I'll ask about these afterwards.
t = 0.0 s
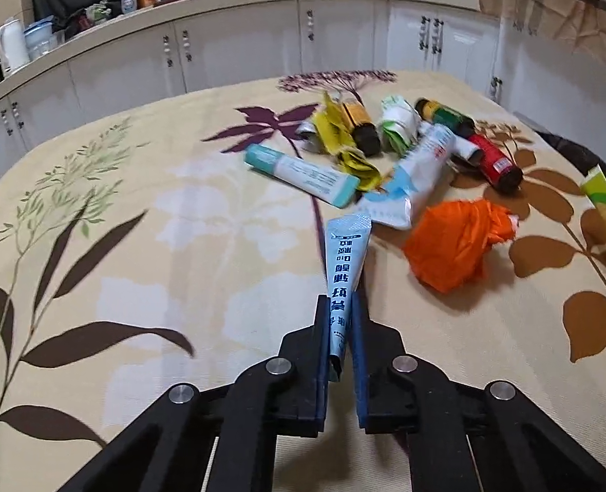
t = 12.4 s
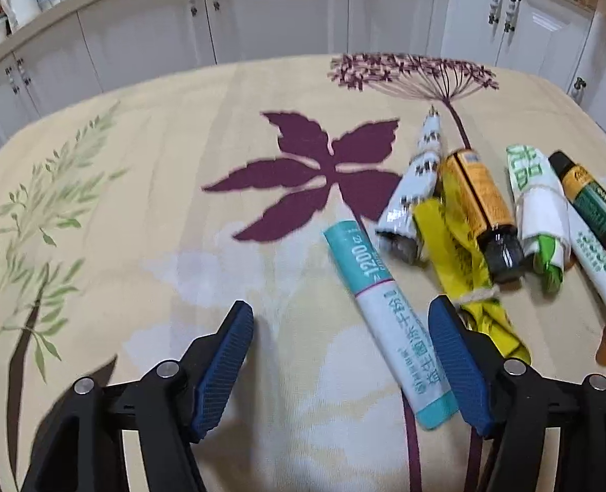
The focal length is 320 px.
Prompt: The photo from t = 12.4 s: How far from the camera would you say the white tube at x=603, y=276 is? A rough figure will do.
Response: 4 inches or so.

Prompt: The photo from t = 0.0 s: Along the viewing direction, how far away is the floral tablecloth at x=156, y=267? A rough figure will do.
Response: 7 inches.

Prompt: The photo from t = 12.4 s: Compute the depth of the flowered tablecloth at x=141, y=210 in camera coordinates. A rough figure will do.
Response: 7 inches from the camera.

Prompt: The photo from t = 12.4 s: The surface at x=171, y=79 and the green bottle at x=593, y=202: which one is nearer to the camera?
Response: The green bottle at x=593, y=202, by the look of it.

